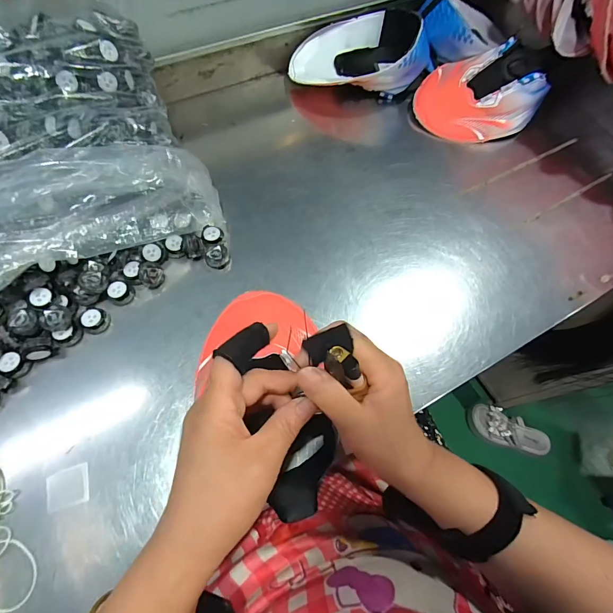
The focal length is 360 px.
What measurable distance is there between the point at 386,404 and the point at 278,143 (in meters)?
0.409

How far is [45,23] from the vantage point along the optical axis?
38.5 cm

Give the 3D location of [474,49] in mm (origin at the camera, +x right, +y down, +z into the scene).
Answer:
(254, -389, 537)

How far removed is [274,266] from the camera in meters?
0.432

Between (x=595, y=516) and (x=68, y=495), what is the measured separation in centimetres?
137.8

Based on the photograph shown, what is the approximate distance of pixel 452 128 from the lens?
52.2 cm

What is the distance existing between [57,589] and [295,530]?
20.5 cm

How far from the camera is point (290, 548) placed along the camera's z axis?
1.035 feet

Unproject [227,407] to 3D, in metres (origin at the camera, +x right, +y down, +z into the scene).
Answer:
(-0.049, 0.062, 0.219)

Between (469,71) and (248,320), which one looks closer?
(248,320)

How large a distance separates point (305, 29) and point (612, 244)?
53.1 cm

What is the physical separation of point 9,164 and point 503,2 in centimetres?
75.4

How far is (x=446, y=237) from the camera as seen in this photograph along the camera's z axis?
0.466 metres

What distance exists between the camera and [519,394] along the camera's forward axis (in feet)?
3.310

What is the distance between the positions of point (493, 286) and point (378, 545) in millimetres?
317

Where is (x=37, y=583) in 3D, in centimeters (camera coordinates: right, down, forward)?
(-22.5, 23.1, 29.7)

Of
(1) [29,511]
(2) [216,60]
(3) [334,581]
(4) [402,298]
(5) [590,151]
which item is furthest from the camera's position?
(5) [590,151]

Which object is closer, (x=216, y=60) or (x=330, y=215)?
(x=330, y=215)

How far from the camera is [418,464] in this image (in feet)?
0.844

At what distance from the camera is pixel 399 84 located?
524 millimetres

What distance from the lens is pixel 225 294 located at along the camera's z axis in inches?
16.18

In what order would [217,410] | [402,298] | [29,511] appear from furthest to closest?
[402,298] → [29,511] → [217,410]
